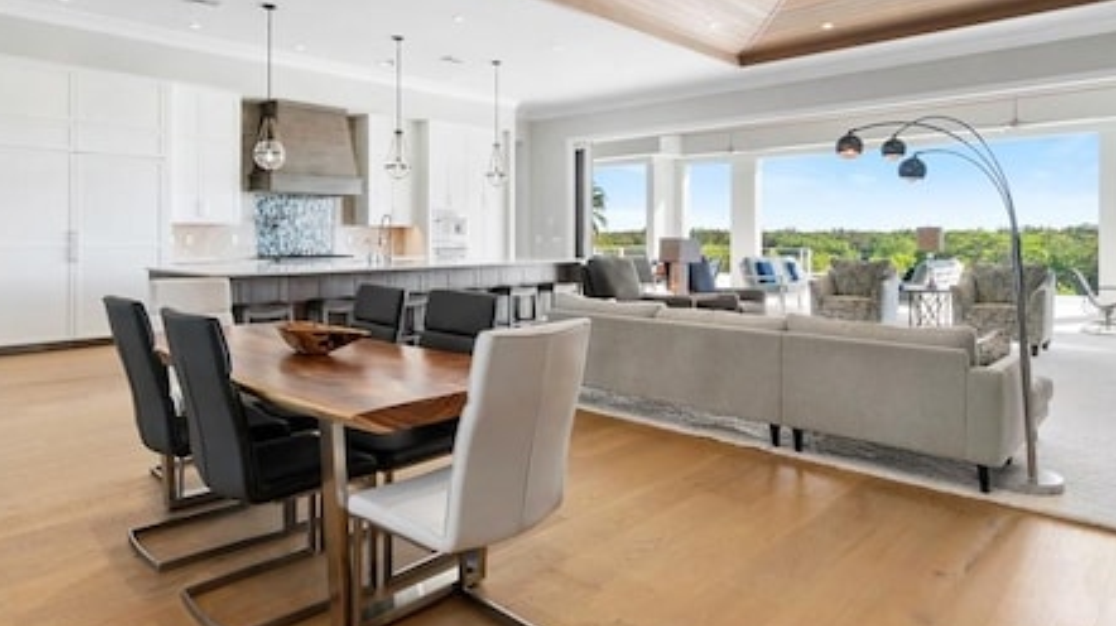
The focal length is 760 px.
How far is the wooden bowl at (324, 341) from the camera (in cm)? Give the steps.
Endpoints: (277, 327), (371, 335)
Real size ≈ 35.3 cm
Size in pixels = √((371 - 277)² + (335 - 327)²) = 94 px
Distance = focal length · real size / size in pixels = 760 · 35.3 / 94 = 285.4 cm
